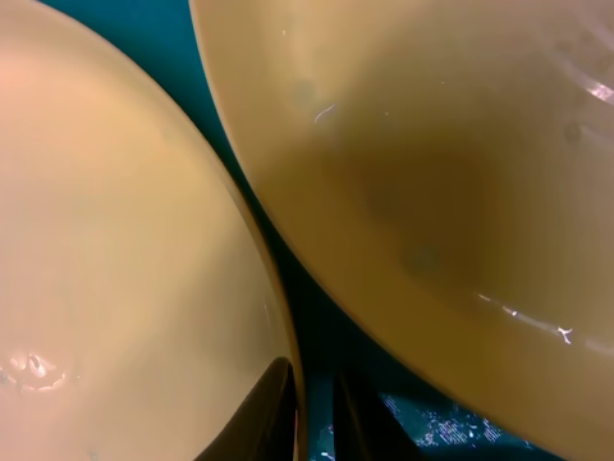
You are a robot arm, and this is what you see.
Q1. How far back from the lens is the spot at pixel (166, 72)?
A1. 10.3 cm

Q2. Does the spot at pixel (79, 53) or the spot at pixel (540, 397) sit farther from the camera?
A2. the spot at pixel (79, 53)

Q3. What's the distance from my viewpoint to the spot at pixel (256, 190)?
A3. 8.7 cm

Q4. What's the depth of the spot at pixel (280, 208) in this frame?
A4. 8.8 cm

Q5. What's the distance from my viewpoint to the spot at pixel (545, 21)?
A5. 7.8 cm

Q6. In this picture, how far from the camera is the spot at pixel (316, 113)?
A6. 8.9 cm

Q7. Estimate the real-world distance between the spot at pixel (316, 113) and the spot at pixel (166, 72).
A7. 4.2 cm

